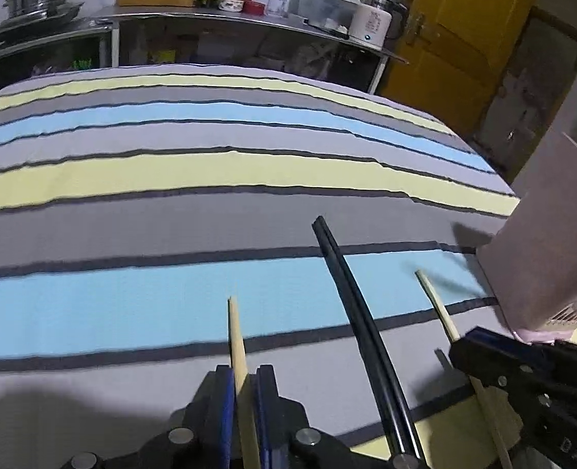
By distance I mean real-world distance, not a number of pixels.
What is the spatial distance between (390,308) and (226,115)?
0.724 feet

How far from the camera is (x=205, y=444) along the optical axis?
0.07m

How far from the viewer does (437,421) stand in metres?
0.13

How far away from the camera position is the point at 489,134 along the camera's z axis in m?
3.01

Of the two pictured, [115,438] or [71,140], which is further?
[71,140]

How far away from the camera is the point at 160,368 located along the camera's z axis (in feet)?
0.36

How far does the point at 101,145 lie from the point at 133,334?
0.532 ft

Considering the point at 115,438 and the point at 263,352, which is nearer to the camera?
the point at 115,438

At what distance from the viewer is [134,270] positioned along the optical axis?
139 millimetres

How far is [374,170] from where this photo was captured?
0.903ft

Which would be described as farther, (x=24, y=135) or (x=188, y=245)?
(x=24, y=135)

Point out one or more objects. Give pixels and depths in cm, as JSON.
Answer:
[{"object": "wooden chopstick", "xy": [239, 339], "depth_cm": 13.0}]

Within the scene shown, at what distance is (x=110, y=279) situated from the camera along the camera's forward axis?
5.18 inches

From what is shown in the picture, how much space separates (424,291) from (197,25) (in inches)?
53.87

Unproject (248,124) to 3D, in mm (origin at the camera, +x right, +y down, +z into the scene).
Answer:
(-34, -101, 274)

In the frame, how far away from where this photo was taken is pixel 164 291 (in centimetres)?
13.6

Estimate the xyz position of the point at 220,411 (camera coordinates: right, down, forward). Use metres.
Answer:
(-0.020, 0.053, 0.082)

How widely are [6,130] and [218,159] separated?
0.714 feet
